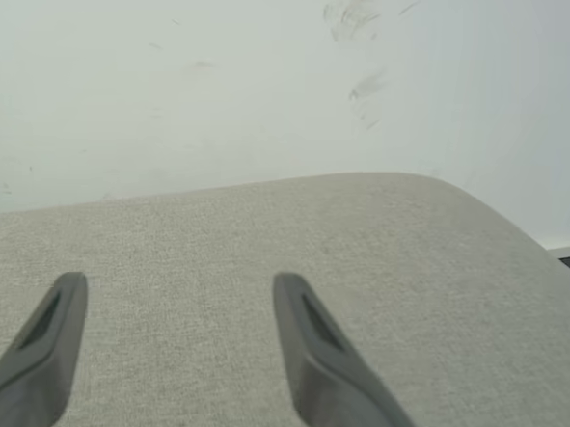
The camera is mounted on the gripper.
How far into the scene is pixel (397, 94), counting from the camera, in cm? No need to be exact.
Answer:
68 cm
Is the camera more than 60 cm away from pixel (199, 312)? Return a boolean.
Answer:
false
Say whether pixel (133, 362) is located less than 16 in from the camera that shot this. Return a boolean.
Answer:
true
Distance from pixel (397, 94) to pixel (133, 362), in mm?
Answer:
542 mm
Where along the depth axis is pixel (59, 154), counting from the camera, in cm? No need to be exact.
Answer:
57 cm
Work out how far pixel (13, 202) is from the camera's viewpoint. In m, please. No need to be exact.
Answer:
0.58 m
